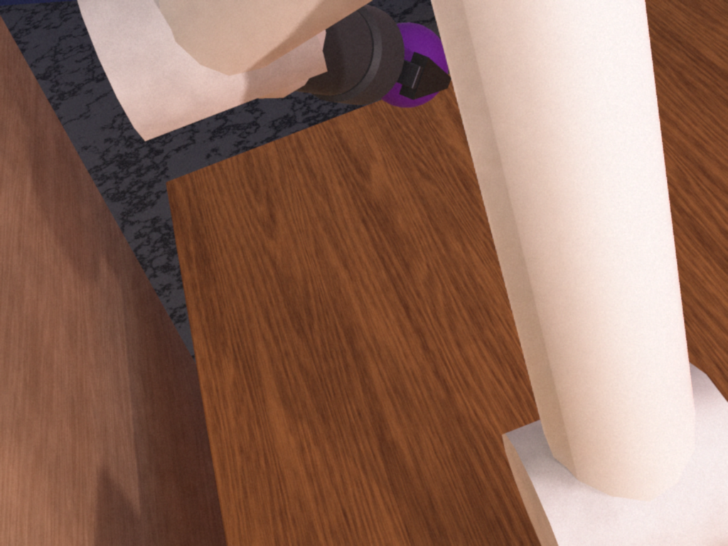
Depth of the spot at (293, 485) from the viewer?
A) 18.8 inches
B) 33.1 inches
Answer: B) 33.1 inches
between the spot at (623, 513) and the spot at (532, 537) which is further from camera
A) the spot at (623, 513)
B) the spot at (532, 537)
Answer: B) the spot at (532, 537)
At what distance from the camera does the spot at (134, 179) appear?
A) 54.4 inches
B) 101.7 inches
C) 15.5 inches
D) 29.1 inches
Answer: B) 101.7 inches
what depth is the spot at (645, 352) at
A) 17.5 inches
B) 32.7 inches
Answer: A) 17.5 inches
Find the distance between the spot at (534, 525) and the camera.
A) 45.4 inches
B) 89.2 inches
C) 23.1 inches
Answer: C) 23.1 inches
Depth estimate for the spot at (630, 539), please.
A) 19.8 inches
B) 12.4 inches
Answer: A) 19.8 inches
